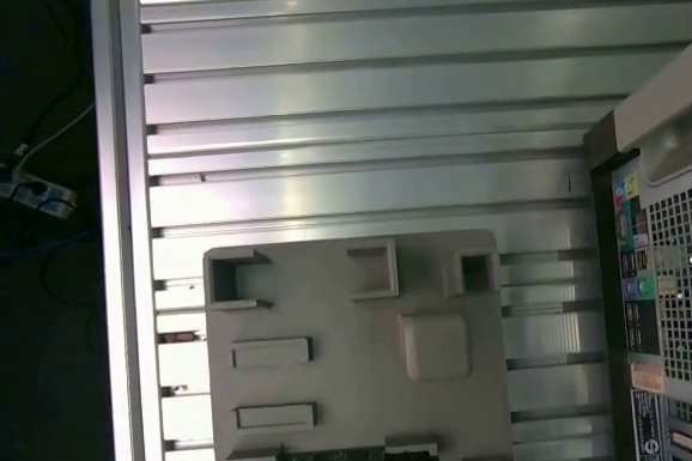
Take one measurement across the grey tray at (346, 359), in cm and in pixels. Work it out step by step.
Actual size ≈ 21.7 cm
Edges: (212, 391), (507, 371)
Size in pixels = sqrt((507 - 212)^2 + (391 - 371)^2) = 296 px
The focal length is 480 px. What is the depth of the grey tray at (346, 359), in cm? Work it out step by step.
Depth = focal length * actual size / size in pixels = 480 * 21.7 / 296 = 35.2 cm
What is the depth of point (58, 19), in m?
1.20
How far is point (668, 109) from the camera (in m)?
0.26
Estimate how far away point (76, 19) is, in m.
1.20
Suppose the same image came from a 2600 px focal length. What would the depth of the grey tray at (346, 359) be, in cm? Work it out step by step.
Depth = focal length * actual size / size in pixels = 2600 * 21.7 / 296 = 190.6 cm
